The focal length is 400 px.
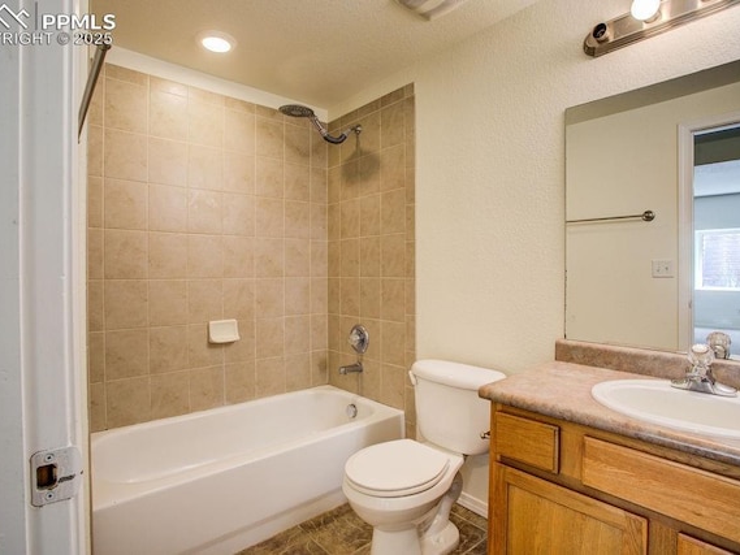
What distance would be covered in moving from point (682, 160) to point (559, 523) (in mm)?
1236

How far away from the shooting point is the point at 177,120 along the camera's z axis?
219cm

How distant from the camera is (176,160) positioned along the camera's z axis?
2186 millimetres

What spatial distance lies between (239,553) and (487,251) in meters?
1.74

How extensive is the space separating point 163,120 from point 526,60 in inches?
72.8

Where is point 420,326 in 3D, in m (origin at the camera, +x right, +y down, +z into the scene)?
(0.28, 0.27, 2.19)

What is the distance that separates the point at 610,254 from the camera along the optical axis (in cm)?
152

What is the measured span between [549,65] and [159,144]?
195 centimetres

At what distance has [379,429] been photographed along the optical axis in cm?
218

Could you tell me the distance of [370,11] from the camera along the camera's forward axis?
172cm

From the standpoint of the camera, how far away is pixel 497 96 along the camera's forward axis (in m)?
1.82

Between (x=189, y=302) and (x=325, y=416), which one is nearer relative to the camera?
(x=189, y=302)

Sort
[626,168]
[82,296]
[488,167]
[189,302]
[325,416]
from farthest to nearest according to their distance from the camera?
[325,416] > [189,302] > [488,167] > [626,168] > [82,296]

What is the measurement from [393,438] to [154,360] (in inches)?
54.8

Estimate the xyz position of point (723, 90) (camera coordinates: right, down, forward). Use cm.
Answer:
(114, -60, 127)

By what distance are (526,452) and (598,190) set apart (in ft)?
3.39

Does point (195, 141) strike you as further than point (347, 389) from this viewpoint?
No

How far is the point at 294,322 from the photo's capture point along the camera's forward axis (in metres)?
2.67

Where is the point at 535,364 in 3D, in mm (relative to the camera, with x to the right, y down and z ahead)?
(708, 374, 1699)

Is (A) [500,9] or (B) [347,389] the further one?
(B) [347,389]

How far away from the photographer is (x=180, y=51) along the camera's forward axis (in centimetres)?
203

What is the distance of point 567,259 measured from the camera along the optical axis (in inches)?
63.0

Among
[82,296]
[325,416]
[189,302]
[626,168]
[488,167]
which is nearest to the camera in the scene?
[82,296]
